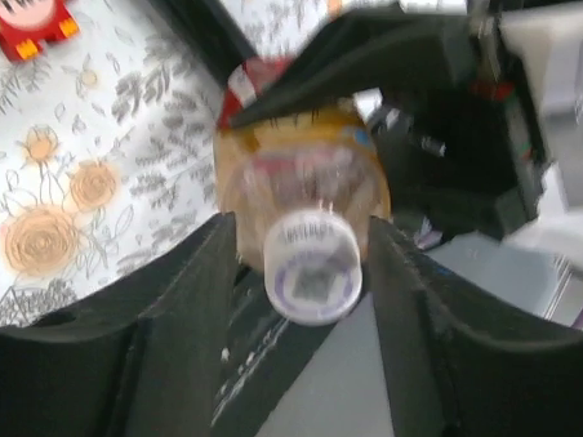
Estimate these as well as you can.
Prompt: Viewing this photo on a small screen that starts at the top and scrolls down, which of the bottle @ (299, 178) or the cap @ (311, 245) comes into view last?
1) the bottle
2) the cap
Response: 2) the cap

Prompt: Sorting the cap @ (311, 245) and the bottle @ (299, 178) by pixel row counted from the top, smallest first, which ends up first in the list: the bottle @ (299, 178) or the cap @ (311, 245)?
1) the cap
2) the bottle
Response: 2) the bottle

